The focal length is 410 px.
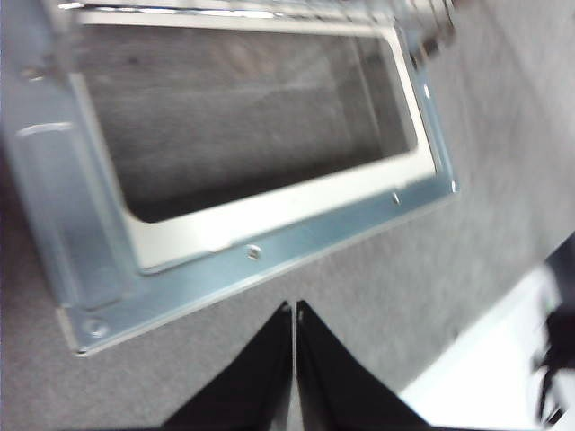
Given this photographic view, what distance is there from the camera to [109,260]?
160 mm

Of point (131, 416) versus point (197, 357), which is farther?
point (197, 357)

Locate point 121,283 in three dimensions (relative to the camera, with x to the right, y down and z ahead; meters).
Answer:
(-0.068, 0.027, 0.162)

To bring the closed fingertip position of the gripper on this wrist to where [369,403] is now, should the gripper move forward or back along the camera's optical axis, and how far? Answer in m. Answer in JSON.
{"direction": "back", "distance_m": 0.052}

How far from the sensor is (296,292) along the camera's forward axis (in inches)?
10.66

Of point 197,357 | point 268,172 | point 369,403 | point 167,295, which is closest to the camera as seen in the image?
point 369,403

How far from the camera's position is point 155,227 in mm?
177

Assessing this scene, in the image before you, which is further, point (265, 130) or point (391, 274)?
point (391, 274)

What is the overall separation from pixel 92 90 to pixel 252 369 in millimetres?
184

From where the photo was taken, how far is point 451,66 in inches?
17.66

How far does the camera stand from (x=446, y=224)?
0.394m

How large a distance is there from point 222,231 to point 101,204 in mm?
55

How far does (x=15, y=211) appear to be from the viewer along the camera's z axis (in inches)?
7.12

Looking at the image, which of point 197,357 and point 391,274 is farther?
point 391,274

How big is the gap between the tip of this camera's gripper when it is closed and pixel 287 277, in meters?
0.145

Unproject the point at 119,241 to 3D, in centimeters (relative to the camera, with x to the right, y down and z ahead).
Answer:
(-7.0, 1.0, 16.4)

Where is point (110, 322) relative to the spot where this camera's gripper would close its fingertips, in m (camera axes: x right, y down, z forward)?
(-0.071, 0.011, 0.033)

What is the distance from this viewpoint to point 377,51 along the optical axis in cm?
36.9

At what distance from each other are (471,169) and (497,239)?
0.085 m

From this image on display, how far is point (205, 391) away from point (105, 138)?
0.172 meters

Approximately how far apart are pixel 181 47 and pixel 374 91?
177 millimetres

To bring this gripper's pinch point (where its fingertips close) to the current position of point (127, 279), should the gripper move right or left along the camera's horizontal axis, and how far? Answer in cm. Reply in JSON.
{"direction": "left", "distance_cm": 6.8}

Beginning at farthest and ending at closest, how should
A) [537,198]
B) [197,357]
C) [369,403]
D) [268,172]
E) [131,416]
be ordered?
[537,198], [268,172], [197,357], [131,416], [369,403]

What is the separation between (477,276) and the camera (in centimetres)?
41.7

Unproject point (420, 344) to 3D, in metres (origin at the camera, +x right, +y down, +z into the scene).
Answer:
(0.106, 0.108, 0.343)

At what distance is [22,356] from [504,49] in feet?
1.995

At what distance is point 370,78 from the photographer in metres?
0.355
